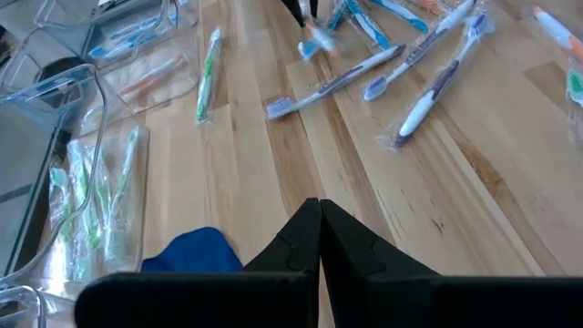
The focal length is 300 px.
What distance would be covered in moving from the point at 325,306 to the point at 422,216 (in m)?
0.110

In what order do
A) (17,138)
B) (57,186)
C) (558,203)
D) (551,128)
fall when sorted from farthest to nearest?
(17,138)
(57,186)
(551,128)
(558,203)

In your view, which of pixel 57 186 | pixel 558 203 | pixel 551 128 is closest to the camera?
pixel 558 203

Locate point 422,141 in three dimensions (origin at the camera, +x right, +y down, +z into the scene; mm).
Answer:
(125, -24, 286)

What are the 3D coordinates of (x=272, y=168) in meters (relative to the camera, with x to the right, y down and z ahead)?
(-0.022, 0.002, 0.323)

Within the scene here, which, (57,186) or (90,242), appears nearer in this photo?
(90,242)

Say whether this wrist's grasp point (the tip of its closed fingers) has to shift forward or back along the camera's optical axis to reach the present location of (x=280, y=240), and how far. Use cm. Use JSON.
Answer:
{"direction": "back", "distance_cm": 3.7}

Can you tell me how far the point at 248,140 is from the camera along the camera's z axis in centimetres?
35.4

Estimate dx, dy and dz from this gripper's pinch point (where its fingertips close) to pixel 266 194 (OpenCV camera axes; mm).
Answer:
(-38, 10, 198)

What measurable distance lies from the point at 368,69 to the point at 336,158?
0.127 meters

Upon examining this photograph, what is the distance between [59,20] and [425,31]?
61.7 cm

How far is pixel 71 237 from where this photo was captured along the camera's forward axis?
1.105 feet

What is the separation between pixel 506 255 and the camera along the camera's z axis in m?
0.218

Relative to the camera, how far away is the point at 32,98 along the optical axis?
1.221ft

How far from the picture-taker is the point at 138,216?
341 millimetres

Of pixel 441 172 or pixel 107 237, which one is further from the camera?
pixel 107 237

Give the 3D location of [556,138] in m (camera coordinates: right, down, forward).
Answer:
(0.226, -0.025, 0.250)

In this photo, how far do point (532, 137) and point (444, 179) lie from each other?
0.085m

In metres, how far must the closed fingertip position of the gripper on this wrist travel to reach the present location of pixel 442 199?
0.186

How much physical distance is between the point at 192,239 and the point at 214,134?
137 mm

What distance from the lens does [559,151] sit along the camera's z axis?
244 millimetres

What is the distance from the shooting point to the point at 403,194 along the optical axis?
265 millimetres

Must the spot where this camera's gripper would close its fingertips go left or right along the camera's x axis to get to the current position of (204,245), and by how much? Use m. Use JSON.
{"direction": "left", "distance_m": 0.099}

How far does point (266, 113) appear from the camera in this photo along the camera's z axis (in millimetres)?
369

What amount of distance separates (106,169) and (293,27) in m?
0.335

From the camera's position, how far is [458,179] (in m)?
0.257

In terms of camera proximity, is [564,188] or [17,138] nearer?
[564,188]
